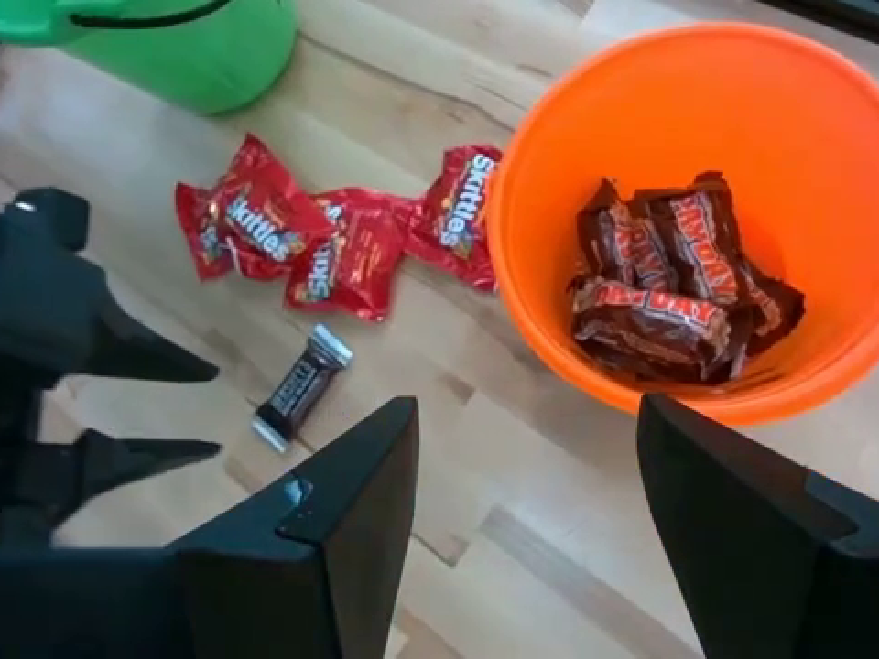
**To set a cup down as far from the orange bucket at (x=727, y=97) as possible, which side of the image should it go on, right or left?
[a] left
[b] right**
a

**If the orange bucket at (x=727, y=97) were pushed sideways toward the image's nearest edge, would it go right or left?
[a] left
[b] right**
b

